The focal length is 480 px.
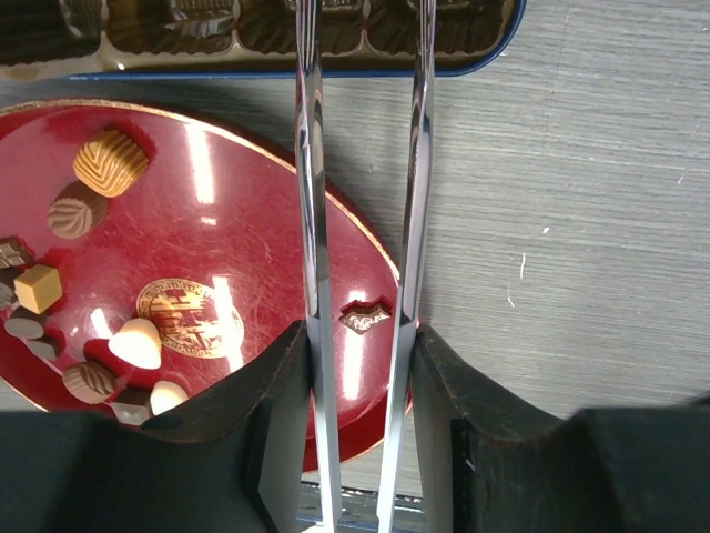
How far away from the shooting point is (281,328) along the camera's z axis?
1.015 feet

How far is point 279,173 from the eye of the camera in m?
0.241

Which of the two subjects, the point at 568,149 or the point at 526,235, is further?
the point at 526,235

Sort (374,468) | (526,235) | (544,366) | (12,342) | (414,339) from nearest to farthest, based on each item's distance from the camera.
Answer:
(414,339), (526,235), (544,366), (12,342), (374,468)

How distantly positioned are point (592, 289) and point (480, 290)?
6.1 centimetres

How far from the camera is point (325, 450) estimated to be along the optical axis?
13.8 centimetres

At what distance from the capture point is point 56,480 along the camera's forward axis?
0.033 m

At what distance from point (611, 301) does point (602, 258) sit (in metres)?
0.032

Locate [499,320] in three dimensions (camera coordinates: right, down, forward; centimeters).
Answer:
(8.7, 3.2, 28.4)

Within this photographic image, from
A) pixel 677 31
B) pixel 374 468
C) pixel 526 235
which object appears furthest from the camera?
pixel 374 468

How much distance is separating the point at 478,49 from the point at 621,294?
17.9 centimetres

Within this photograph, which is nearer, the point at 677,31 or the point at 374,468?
the point at 677,31

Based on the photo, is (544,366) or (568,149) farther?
(544,366)

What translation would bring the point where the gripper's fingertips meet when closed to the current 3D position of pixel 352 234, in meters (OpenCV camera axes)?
(-0.003, -0.037, 0.109)

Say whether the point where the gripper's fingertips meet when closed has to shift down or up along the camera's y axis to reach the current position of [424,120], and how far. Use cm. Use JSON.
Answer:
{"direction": "up", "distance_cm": 5.3}

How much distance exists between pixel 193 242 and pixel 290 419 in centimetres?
19.3

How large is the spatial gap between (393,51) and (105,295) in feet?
0.815

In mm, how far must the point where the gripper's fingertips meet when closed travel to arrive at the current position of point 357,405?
215

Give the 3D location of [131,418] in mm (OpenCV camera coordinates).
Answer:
(-168, 114, 363)

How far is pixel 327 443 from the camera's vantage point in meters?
0.137

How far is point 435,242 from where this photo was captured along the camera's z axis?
257 millimetres

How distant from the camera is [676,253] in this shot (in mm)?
241

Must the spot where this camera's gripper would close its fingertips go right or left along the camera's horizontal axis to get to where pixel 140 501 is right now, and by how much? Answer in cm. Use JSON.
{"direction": "left", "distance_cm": 2.2}

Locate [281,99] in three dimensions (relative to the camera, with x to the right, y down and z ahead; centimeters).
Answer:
(-3.3, -7.6, 22.1)

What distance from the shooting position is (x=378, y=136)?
0.740ft

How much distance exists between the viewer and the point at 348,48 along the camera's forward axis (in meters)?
0.158

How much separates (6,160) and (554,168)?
0.280 meters
